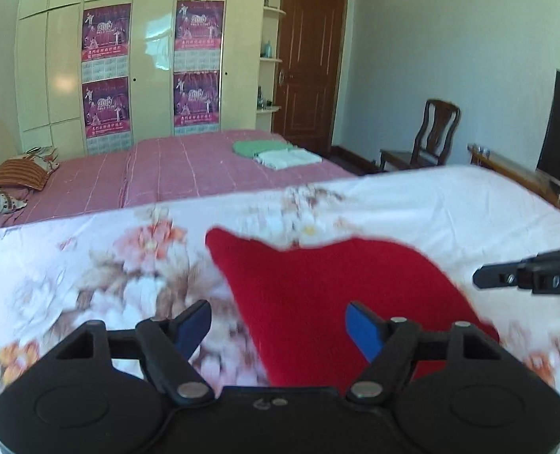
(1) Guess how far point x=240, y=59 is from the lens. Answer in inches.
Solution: 86.3
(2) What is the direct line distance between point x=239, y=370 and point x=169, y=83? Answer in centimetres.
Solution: 237.0
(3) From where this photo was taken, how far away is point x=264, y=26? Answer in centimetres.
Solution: 237.0
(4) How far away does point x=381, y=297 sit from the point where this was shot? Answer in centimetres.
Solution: 25.3
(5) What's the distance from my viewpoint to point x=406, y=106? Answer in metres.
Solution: 2.516
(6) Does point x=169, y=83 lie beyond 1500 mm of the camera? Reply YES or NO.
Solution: YES.
